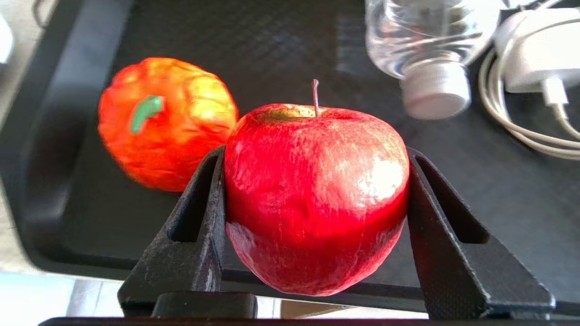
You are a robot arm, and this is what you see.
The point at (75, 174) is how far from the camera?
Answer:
roughly 0.234 m
